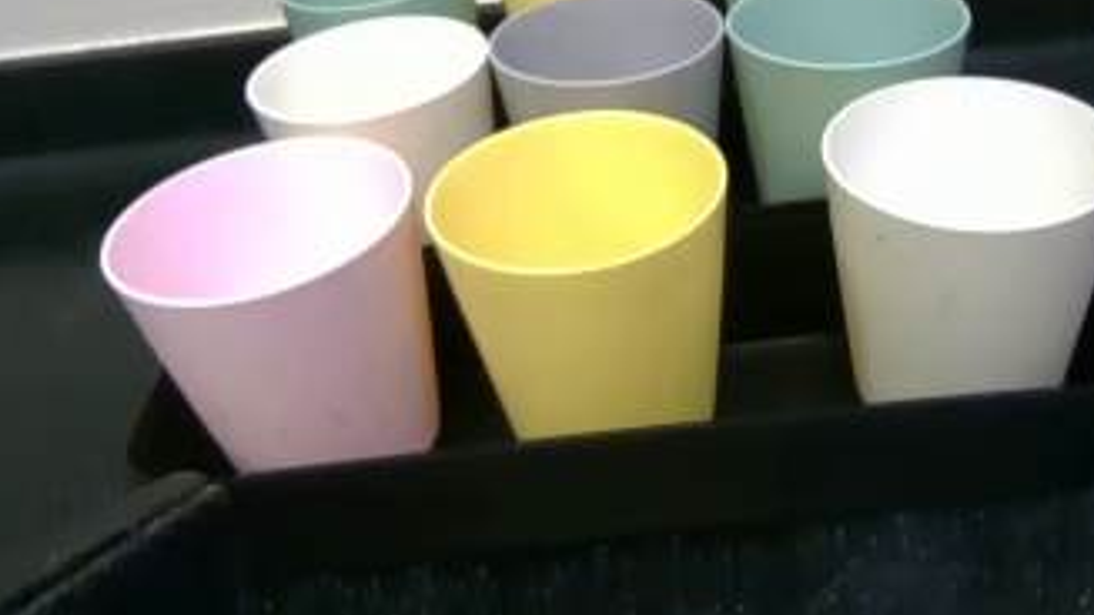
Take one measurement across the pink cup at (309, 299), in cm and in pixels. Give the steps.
Actual size ≈ 7.1 cm
Edges: (134, 320), (427, 286)
Size in pixels = sqrt((427 - 134)^2 + (320 - 286)^2) = 295 px
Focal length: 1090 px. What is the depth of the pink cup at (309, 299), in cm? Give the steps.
Depth = focal length * actual size / size in pixels = 1090 * 7.1 / 295 = 26.2 cm
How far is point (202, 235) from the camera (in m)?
0.302
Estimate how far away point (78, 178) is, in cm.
50.5
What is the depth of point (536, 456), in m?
0.273
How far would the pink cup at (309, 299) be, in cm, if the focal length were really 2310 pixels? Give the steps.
Depth = focal length * actual size / size in pixels = 2310 * 7.1 / 295 = 55.6 cm
